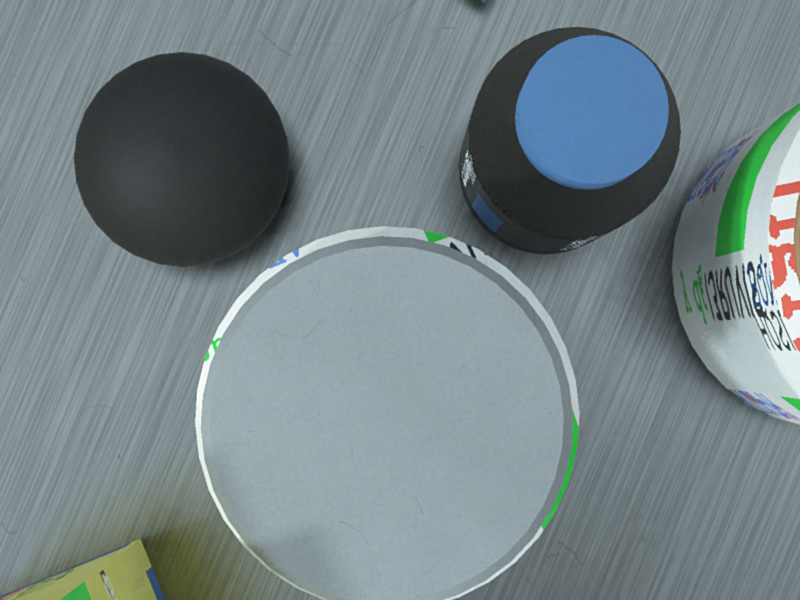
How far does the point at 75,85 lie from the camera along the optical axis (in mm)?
461

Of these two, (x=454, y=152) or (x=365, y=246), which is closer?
(x=365, y=246)

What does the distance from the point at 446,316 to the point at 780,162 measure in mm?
73

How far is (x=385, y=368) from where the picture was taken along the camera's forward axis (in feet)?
1.082

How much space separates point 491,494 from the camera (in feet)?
1.080

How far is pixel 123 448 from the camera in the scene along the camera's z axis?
45.8 cm

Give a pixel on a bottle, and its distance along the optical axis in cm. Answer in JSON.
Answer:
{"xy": [568, 140], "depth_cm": 34.6}

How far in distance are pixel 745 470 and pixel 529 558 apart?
62 millimetres

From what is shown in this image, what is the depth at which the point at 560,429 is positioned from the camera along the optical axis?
33.0cm

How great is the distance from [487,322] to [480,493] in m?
0.033

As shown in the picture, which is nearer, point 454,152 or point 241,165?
point 241,165

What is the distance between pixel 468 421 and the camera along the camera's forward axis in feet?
1.082

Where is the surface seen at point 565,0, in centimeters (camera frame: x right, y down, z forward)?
(4.4, -8.0, 46.2)

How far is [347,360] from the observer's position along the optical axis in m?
0.330

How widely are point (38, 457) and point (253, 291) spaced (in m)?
0.135

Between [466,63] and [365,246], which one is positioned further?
[466,63]

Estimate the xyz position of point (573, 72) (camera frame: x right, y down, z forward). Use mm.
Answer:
(35, -46, 346)

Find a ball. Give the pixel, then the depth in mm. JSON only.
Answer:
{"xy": [181, 159], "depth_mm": 407}

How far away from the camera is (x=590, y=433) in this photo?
1.505ft
